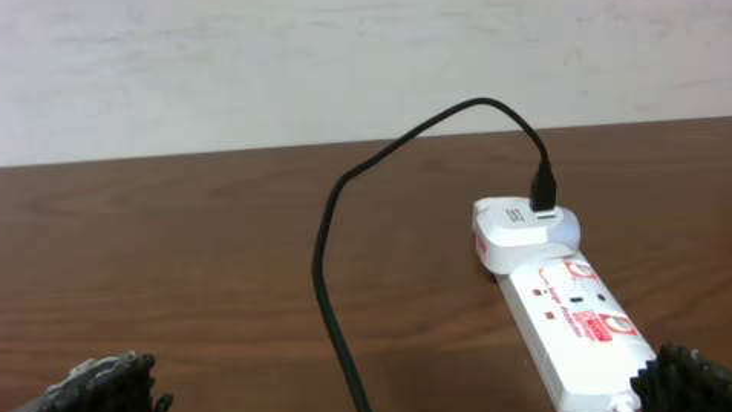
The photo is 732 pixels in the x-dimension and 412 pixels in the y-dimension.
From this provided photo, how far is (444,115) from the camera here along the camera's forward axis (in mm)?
605

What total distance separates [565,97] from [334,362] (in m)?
0.465

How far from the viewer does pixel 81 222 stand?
49.1 centimetres

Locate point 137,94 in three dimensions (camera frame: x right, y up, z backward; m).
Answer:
(-0.262, 0.128, -0.583)

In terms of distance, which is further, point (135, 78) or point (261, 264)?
point (135, 78)

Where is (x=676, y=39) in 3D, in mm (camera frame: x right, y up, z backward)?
(373, 200, -580)

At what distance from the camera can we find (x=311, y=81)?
1.928 ft

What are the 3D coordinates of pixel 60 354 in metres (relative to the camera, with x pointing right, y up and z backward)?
(-0.204, -0.100, -0.338)

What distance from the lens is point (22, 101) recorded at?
58.0 centimetres

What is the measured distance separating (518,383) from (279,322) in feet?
0.540

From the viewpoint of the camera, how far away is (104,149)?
0.613 metres

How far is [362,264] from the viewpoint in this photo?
0.401 meters

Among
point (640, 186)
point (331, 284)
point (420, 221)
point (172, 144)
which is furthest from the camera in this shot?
point (172, 144)

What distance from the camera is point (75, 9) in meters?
0.537

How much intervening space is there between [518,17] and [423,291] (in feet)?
1.196

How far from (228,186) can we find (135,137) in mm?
158

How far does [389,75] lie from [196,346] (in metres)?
0.381

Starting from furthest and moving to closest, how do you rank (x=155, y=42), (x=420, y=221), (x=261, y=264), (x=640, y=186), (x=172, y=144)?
(x=172, y=144)
(x=155, y=42)
(x=640, y=186)
(x=420, y=221)
(x=261, y=264)

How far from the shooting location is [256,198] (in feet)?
1.677

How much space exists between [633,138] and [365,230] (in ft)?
1.208

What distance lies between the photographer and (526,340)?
31.2 cm

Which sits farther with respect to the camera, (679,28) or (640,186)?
(679,28)

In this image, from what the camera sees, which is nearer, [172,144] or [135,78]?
[135,78]
